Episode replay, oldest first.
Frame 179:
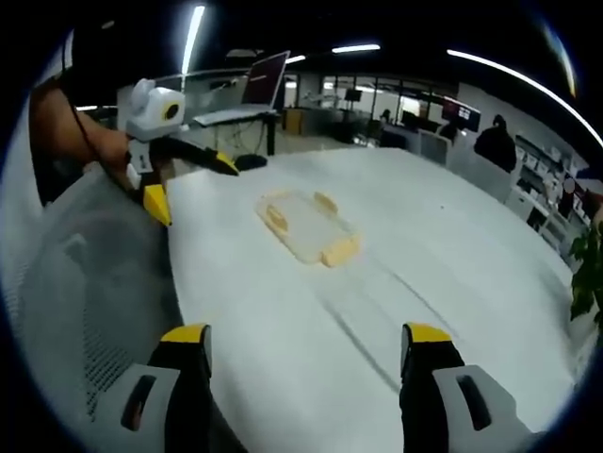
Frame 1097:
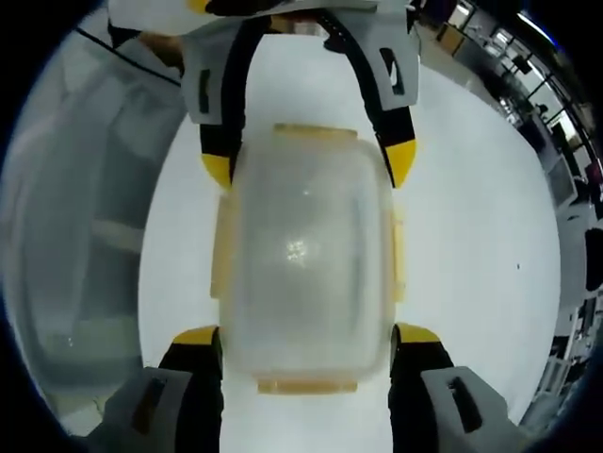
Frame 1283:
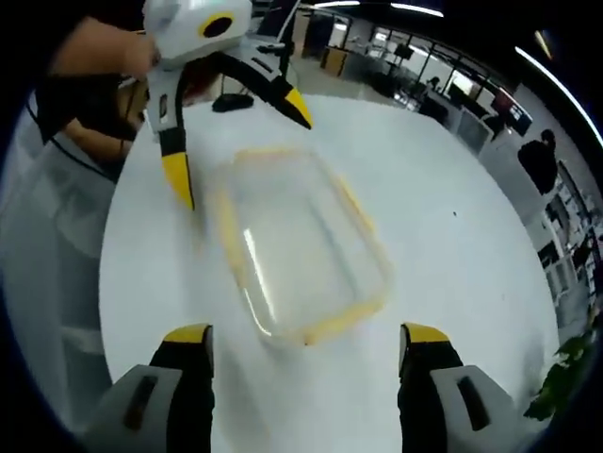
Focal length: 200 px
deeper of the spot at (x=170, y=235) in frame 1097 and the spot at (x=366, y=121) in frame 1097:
The spot at (x=366, y=121) in frame 1097
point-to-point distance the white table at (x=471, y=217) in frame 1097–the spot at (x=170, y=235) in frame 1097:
37.7 cm
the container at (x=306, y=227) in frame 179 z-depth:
32.0 cm
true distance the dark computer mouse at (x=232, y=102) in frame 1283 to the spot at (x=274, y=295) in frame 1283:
42.4 cm
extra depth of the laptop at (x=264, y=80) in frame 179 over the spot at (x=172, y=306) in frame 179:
40.9 cm
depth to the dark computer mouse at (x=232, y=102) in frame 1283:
36.4 cm
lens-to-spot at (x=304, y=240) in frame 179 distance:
29.1 cm
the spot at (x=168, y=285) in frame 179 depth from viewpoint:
20.3 cm
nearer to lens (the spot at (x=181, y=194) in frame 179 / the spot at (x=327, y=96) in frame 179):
The spot at (x=181, y=194) in frame 179
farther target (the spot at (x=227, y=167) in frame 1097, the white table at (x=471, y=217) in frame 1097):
The white table at (x=471, y=217) in frame 1097
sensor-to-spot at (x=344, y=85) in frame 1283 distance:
301.2 cm
